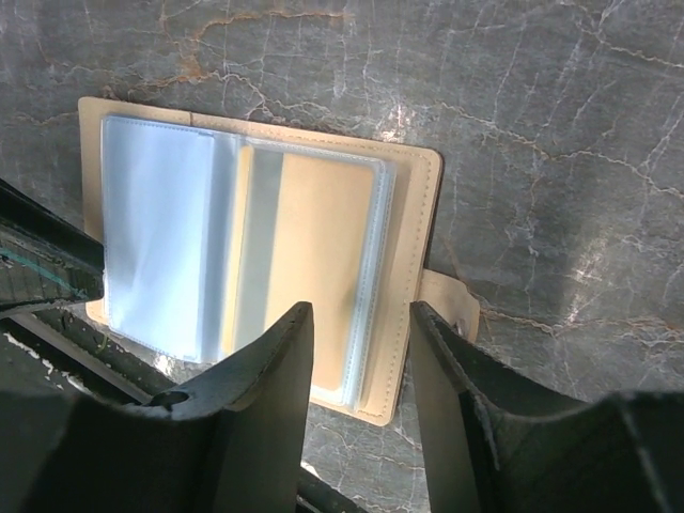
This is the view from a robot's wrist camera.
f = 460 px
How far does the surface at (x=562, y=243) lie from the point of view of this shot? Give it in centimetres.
That's 14.4 centimetres.
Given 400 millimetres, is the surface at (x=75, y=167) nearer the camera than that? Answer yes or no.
Yes.
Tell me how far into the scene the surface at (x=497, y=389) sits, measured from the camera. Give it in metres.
Roughly 0.077 metres from the viewpoint.
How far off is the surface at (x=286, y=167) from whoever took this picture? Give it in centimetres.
Depth: 17.5 centimetres.
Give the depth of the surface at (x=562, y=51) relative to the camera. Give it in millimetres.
Somewhere near 135 millimetres.
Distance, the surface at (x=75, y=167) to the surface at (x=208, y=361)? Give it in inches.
Roughly 4.4 inches.
